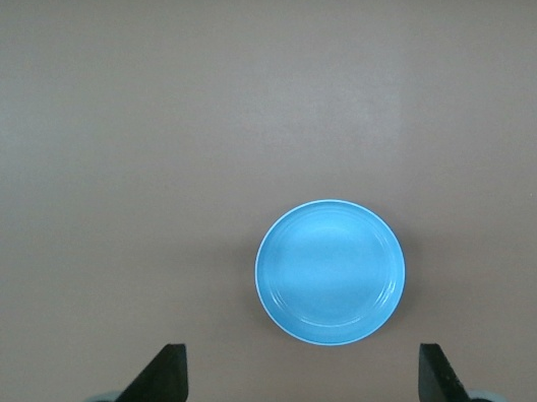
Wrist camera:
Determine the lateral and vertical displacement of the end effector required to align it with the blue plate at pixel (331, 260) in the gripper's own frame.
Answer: 1.3cm to the right / 4.8cm down
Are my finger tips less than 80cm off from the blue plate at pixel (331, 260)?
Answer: yes
